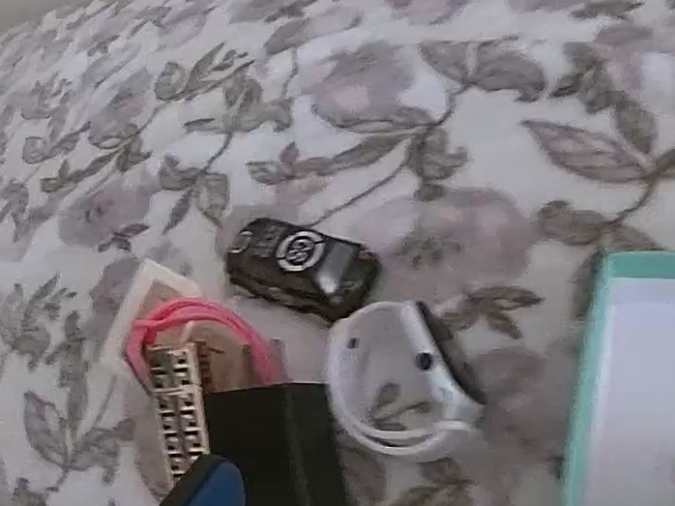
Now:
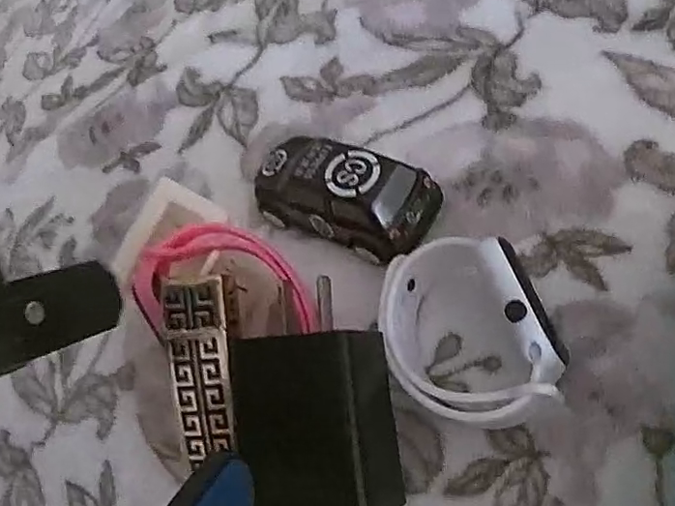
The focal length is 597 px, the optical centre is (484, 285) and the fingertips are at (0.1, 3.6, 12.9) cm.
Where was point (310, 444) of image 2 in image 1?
[267, 476]
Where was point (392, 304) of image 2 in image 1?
[336, 360]
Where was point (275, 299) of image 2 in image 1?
[242, 359]
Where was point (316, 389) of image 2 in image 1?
[272, 431]
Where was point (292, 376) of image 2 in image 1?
[254, 422]
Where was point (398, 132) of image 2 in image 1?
[346, 208]
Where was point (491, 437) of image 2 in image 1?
[423, 469]
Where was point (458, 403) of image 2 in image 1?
[392, 441]
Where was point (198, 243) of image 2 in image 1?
[177, 315]
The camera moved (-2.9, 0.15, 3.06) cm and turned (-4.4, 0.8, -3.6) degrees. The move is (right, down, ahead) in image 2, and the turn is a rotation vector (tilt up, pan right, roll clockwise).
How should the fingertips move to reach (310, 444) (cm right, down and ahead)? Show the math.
Same point in image 1: (267, 476)
Lens distortion: too large to triangulate
Depth by eye ≈ 14.2 cm
Right of the camera ≈ -4.4 cm
Down from the camera ≈ 4.0 cm
Offset = (right, down, depth) - fingertips = (-4.4, 4.0, 14.2) - (0.1, 3.6, 12.9) = (-4.5, 0.4, 1.3) cm
Between the fingers? maybe
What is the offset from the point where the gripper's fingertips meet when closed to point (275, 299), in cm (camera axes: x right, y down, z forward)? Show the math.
Same point in image 1: (242, 359)
Lens distortion: too large to triangulate
Depth by eye ≈ 18.1 cm
Right of the camera ≈ -6.6 cm
Down from the camera ≈ 0.4 cm
Offset = (right, down, depth) - fingertips = (-6.6, 0.4, 18.1) - (0.1, 3.6, 12.9) = (-6.7, -3.2, 5.2) cm
Between the fingers? no
